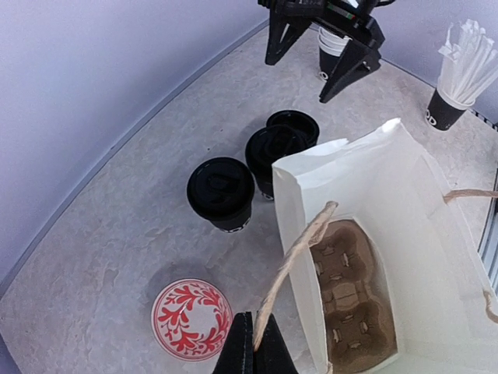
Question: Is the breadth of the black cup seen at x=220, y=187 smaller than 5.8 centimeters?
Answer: nope

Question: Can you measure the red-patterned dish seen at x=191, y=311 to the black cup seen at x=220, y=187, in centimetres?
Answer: approximately 19.3 centimeters

